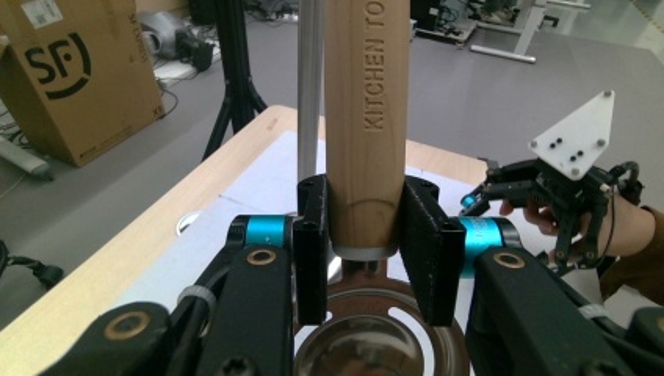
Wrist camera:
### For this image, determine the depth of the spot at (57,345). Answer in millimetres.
332 mm

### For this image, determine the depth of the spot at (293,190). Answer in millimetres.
505 mm

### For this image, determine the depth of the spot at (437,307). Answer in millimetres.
79 mm

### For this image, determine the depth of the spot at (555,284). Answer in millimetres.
63 mm

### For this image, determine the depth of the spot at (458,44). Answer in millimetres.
2791 mm

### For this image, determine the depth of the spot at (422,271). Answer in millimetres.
83 mm

